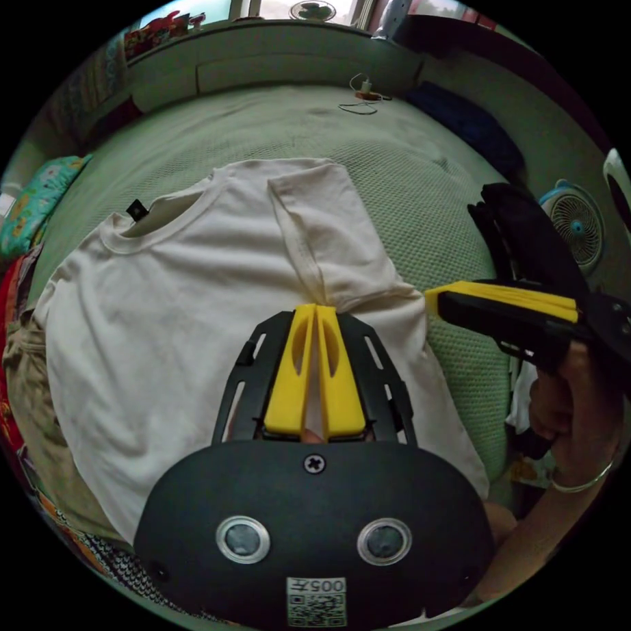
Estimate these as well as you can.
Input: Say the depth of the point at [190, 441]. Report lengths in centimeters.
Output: about 14.7 centimeters
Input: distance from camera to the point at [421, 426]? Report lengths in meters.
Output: about 0.171 meters
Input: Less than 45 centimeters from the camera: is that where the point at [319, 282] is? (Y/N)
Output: Y
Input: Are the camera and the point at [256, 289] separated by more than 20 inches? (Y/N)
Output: N
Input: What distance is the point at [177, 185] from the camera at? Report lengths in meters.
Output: about 0.237 meters
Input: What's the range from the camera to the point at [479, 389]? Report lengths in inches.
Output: about 7.4 inches
